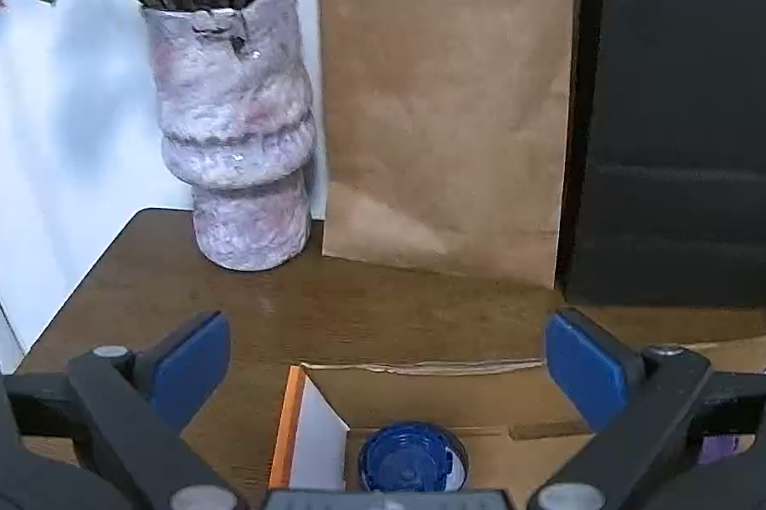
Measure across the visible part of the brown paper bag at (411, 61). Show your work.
True size ≈ 20.1 cm
Opposite edges: (321, 55), (570, 72)
Apparent size = sqrt((570 - 321)^2 + (72 - 55)^2) = 250 px
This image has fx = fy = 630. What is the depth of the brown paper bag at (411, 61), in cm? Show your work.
Distance from the camera = focal length * true size / apparent size = 630 * 20.1 / 250 = 50.7 cm
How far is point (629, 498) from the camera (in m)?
0.060
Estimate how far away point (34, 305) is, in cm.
80.2
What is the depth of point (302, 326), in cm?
47.9
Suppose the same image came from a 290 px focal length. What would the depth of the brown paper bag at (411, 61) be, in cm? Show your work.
Distance from the camera = focal length * true size / apparent size = 290 * 20.1 / 250 = 23.3 cm
